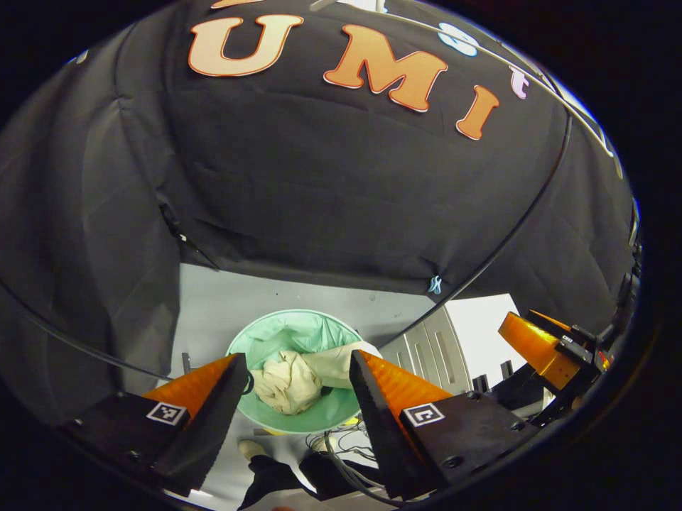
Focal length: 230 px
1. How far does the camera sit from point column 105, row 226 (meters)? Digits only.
0.391
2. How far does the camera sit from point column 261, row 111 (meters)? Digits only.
0.495
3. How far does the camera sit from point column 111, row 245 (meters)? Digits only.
0.432
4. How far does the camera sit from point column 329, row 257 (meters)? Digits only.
1.055
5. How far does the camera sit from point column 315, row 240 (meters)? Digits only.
0.951
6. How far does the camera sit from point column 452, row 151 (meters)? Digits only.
0.634
